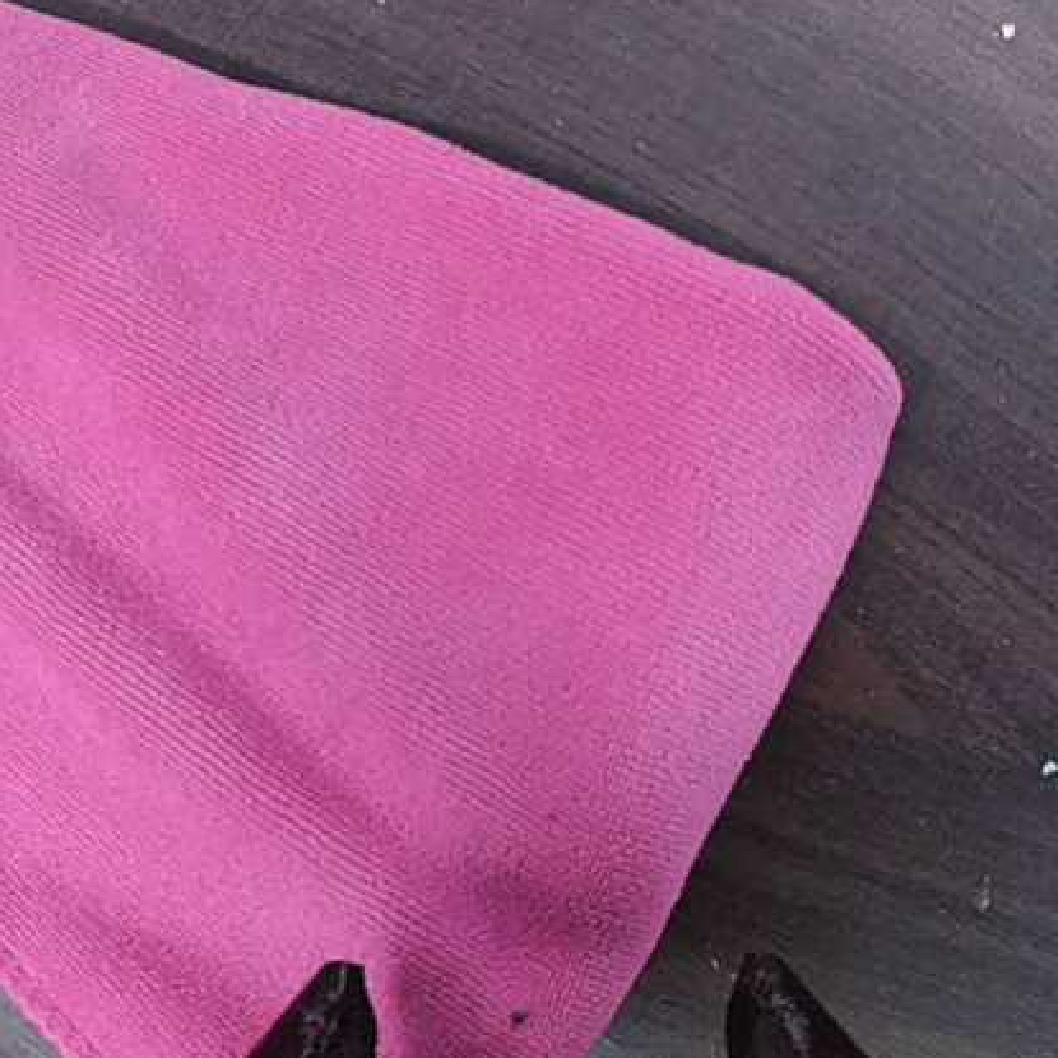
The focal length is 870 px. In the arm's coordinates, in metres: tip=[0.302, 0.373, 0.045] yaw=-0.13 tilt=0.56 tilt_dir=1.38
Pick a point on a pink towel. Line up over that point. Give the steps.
Pink towel: pixel (281, 546)
Where the gripper would land: (550, 962)
Gap right in the image ~ -0.036 m
Gap up in the image ~ 0.057 m
Image right, in the arm's axes = (cos(yaw), sin(yaw)) = (cos(-0.13), sin(-0.13)) = (0.992, -0.130)
Image up, in the arm's axes = (-sin(yaw), cos(yaw)) = (0.130, 0.992)
Move = gap right * image right + gap up * image up = -0.036 * (0.992, -0.130) + 0.057 * (0.130, 0.992) = (-0.028, 0.061) m
Goal = tip + move = (0.302, 0.373) + (-0.028, 0.061) = (0.274, 0.434) m
Length of the move = sqrt((-0.028)**2 + 0.061**2) = 0.067 m
Lined up already (within 0.02 m)? 0.067 >= 0.02, so no
